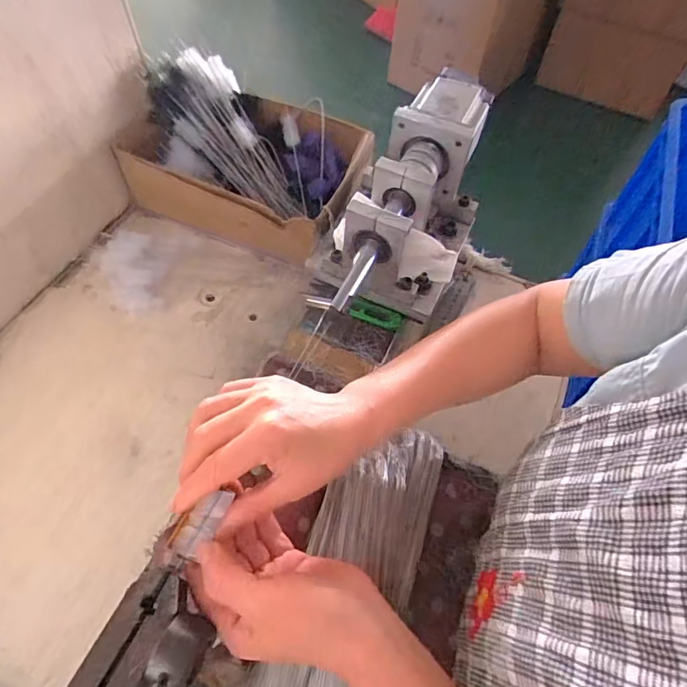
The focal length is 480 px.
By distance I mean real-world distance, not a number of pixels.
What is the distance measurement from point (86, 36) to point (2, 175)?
0.577ft

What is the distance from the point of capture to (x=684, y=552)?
199mm

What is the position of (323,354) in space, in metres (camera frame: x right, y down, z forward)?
(-0.021, 0.011, 0.505)

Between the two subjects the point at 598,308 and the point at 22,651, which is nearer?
the point at 598,308

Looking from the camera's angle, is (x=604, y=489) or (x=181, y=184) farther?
(x=181, y=184)

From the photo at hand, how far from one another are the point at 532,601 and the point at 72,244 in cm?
63.0

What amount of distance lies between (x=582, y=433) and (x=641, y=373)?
0.161 feet

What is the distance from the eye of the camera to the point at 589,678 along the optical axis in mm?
215

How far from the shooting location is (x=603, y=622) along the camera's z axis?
22.4 centimetres

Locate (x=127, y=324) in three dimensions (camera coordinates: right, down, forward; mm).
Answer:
(-253, -22, 564)

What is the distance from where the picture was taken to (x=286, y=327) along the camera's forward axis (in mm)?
582

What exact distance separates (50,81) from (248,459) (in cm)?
47.2

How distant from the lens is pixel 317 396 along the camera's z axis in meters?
0.34

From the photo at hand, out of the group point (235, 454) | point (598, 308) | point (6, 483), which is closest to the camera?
point (235, 454)

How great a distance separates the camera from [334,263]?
1.671ft

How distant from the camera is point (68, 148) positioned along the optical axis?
545 mm

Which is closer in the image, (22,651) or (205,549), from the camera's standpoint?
(205,549)

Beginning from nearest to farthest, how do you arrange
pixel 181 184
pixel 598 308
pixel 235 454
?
pixel 235 454
pixel 598 308
pixel 181 184

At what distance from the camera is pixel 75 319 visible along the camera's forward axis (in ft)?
1.83

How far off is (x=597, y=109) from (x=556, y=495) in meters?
2.37

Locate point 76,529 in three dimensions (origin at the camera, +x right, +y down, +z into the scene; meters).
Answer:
(-0.251, 0.175, 0.451)

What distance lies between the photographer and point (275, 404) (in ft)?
1.00

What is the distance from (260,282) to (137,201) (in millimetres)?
213
